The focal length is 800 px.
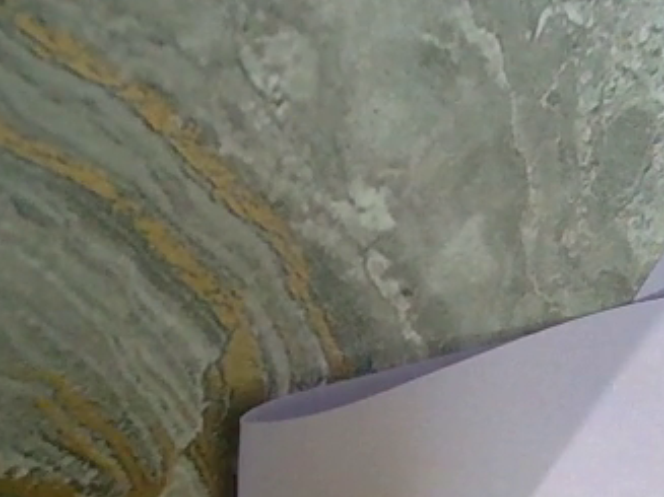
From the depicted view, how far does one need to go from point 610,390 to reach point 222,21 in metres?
0.069

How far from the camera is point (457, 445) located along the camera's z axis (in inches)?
3.38

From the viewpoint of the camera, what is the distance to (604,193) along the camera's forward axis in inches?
3.76

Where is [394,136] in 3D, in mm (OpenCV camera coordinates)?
(6, -10, 74)

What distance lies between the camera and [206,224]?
0.211ft

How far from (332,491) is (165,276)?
0.092 feet

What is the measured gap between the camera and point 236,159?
0.065m

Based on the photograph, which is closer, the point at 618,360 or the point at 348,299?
the point at 348,299

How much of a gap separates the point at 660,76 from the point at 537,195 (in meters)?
0.026

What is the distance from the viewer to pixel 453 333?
84 millimetres

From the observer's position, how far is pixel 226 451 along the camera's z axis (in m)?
0.070

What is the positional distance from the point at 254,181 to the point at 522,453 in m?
0.049

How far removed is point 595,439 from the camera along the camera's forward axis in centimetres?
10.1

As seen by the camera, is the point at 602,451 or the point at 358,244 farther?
the point at 602,451

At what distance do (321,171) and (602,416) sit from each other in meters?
0.056

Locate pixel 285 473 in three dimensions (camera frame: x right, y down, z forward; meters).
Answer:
(-0.004, 0.021, 0.073)

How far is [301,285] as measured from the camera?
7.1cm

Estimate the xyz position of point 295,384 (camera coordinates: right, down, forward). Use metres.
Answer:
(-0.003, 0.012, 0.073)

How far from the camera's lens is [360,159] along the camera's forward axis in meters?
0.072

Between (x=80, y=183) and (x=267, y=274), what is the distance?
0.057 ft

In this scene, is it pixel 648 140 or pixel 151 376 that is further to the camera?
pixel 648 140
